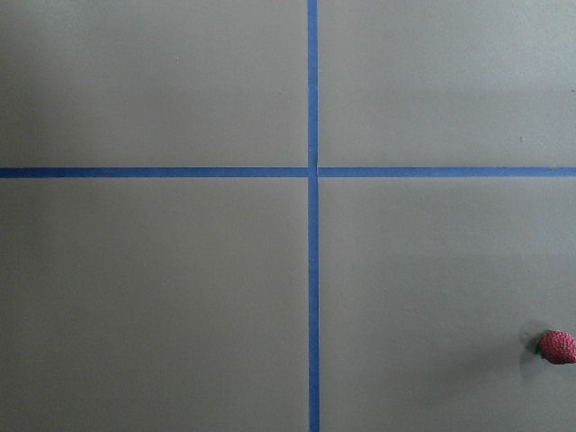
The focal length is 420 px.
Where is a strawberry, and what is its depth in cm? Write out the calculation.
Position in the image: (556, 346)
Opposite edges: (556, 330), (556, 364)
Span in the image = 364 − 330 = 34 px
Physical span ≈ 3.0 cm
Depth = focal length × physical span / span in the image = 420 × 3.0 / 34 = 37.1 cm
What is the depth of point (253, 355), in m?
0.406
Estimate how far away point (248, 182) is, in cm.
41.1
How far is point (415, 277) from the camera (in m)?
0.409
